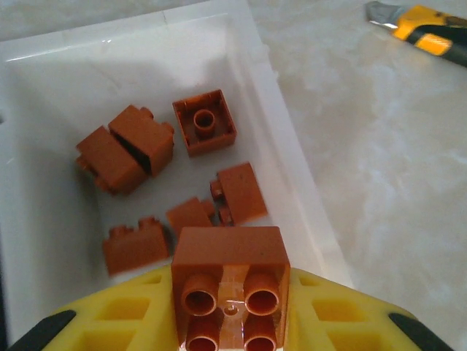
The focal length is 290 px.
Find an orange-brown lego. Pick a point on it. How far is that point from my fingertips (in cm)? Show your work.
Where the fingertips would meet: pixel (231, 282), depth ≈ 9.4 cm
Orange-brown lego: pixel (206, 124), depth ≈ 18.4 cm
Forward = object depth - fingertip depth = 18.4 - 9.4 = 9.0 cm
Right of the fingertips ≈ -1.5 cm
Down from the fingertips ≈ -6.8 cm
Total distance = √(forward² + right² + down²) = √(9.0² + (-1.5)² + (-6.8)²) = 11.4 cm
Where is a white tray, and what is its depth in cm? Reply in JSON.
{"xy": [67, 80], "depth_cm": 13.8}
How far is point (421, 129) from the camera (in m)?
0.208
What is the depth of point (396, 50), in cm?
22.3
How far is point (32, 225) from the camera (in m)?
0.108
